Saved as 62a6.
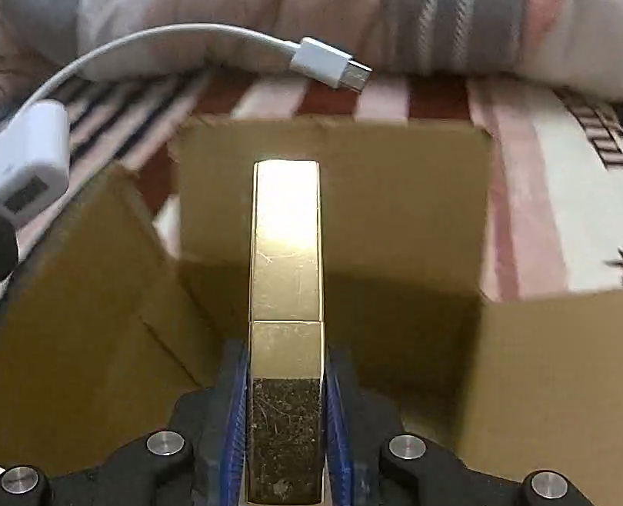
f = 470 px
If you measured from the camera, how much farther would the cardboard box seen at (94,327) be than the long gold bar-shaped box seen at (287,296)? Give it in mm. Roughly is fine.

70 millimeters

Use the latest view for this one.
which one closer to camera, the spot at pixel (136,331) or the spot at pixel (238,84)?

The spot at pixel (136,331)

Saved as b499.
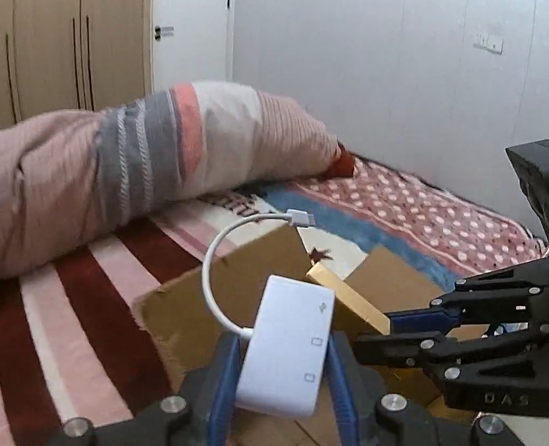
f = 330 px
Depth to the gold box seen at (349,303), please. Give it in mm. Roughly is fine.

182 millimeters

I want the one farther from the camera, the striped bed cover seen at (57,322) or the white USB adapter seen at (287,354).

The striped bed cover

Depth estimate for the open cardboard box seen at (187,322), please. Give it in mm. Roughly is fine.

215 millimeters

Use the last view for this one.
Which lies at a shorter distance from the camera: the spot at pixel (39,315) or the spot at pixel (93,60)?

The spot at pixel (39,315)

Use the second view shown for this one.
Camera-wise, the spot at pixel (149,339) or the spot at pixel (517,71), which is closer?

The spot at pixel (149,339)

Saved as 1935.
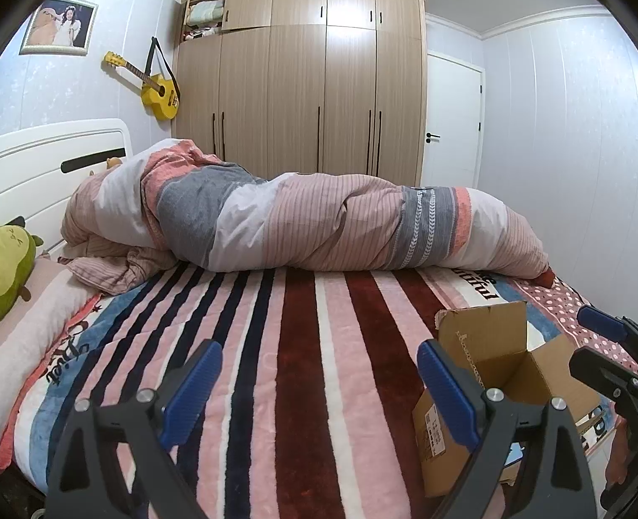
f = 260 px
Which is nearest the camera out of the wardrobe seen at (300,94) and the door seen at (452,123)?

The wardrobe

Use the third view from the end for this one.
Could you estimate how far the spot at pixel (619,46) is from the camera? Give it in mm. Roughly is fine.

395 millimeters

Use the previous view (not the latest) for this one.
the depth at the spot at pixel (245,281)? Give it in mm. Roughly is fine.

248 millimeters

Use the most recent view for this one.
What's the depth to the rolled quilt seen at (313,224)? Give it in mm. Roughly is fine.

587 millimeters

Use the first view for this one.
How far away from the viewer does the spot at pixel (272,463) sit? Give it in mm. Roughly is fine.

102 millimeters

